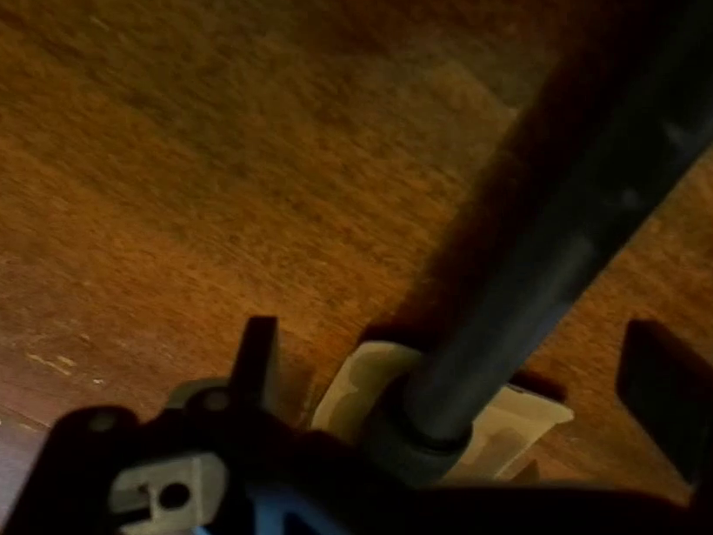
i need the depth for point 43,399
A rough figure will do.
29 centimetres
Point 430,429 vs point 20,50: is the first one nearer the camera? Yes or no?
no
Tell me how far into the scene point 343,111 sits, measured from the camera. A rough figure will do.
17 centimetres
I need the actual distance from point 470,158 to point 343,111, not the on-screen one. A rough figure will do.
4 centimetres
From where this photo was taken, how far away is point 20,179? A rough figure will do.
20 centimetres
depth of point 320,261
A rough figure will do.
21 centimetres
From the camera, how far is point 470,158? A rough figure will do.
17 centimetres
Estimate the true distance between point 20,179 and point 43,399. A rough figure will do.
13 centimetres
